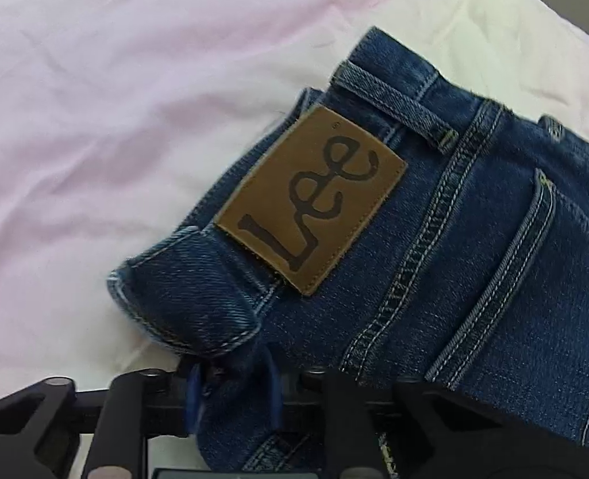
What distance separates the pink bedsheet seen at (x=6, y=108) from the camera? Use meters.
around 0.205 m
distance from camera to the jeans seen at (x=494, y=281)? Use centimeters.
around 16.9 cm
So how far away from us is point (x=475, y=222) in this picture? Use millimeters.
around 179 mm
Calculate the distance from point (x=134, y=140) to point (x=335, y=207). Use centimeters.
around 11.8 cm
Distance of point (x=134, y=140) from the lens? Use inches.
around 8.6 in
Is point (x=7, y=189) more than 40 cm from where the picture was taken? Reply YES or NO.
NO
